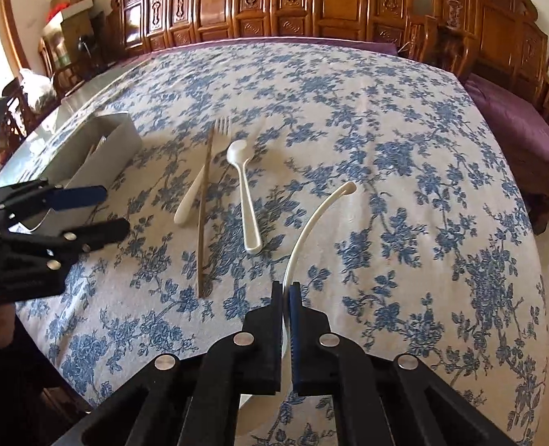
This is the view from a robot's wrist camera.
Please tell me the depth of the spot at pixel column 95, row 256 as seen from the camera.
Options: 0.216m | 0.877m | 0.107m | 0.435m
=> 0.216m
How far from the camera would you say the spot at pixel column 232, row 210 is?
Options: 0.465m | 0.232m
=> 0.232m
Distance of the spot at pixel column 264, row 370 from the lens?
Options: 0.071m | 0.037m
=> 0.071m
